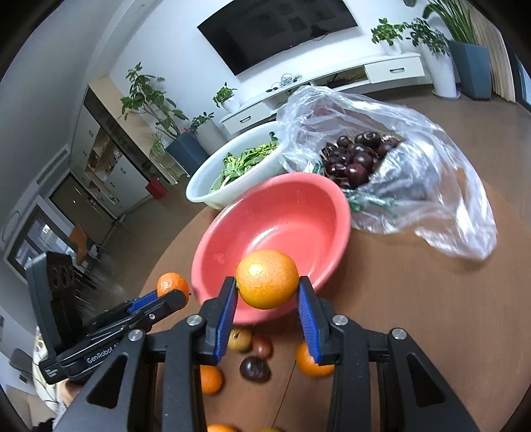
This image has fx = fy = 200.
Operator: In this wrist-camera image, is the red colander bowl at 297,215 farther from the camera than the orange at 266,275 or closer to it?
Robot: farther
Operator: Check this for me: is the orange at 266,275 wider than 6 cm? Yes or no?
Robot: no
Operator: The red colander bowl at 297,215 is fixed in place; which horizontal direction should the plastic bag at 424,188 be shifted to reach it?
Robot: left
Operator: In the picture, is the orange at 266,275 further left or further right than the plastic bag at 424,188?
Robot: left
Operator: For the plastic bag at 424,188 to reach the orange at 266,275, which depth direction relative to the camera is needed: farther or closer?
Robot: closer
